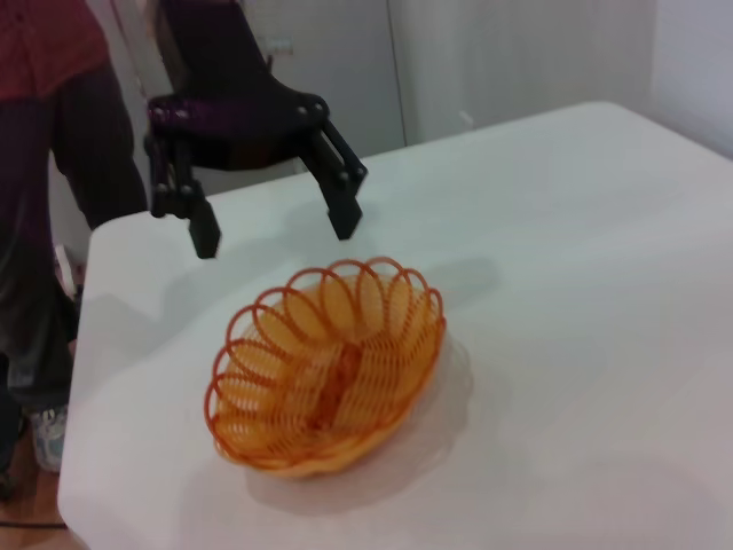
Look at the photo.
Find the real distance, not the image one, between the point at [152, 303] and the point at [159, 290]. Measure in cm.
My estimate is 1.5 centimeters.

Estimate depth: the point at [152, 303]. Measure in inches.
About 19.5 inches.

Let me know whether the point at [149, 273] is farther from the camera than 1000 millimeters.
No.

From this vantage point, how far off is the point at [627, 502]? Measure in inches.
12.5 inches from the camera.

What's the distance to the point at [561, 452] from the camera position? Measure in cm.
The point at [561, 452] sits about 34.4 centimeters away.

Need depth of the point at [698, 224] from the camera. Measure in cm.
Roughly 49.6 centimeters from the viewpoint.

